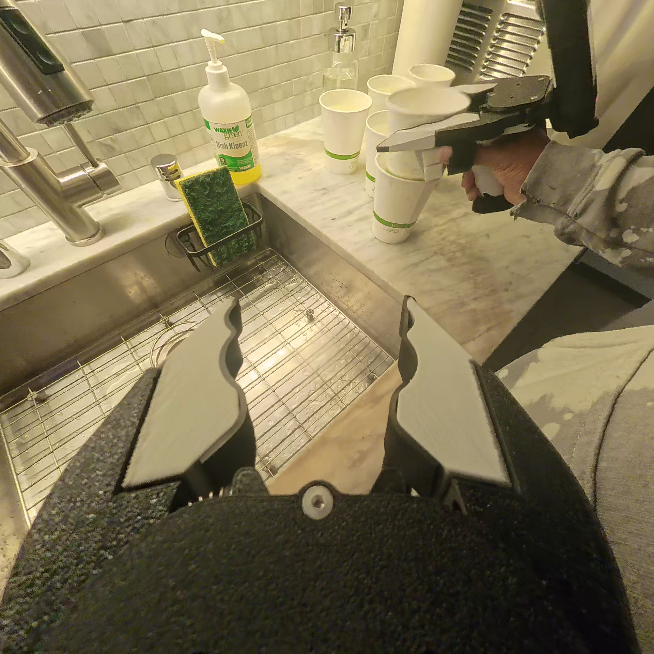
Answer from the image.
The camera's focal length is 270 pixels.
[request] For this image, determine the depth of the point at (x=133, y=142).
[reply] I'd estimate 45.9 cm.
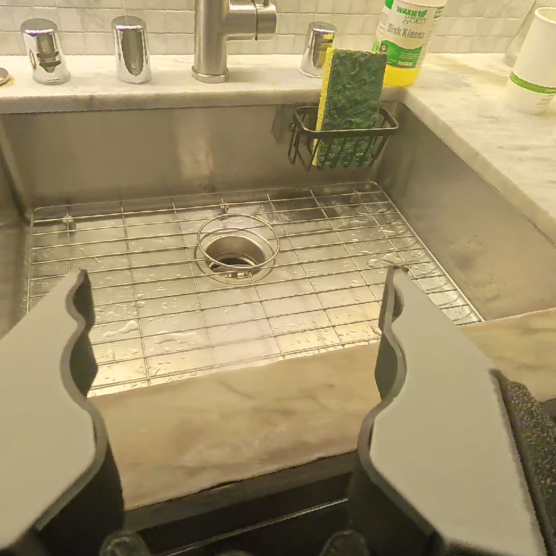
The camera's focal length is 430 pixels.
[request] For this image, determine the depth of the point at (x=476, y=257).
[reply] I'd estimate 59.2 cm.
